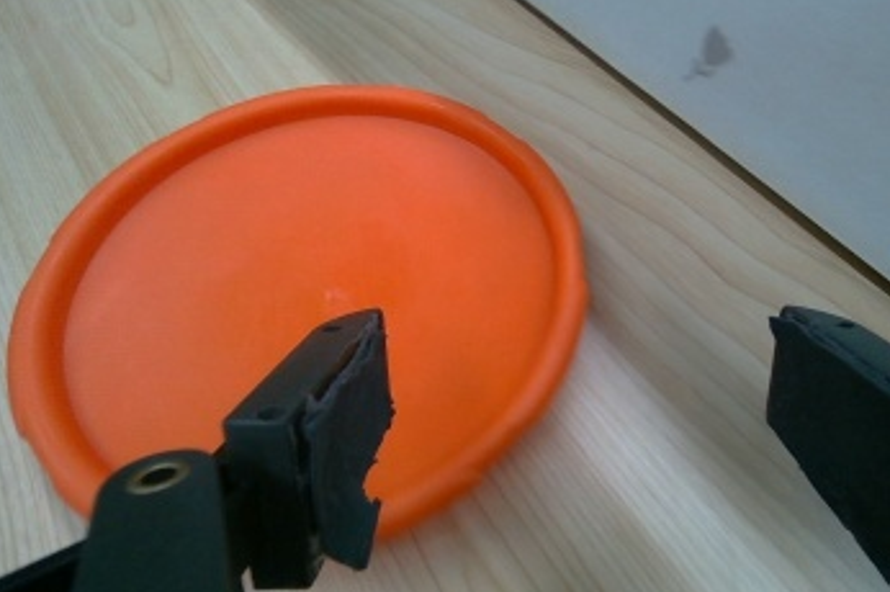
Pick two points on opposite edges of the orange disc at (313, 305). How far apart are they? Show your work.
True size ~ 16.0 cm
Endpoints: (26, 286), (580, 324)
Apparent size = sqrt((580 - 26)**2 + (324 - 286)**2) = 555 px
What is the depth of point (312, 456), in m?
0.066
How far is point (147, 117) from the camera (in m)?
0.212
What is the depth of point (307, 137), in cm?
19.6
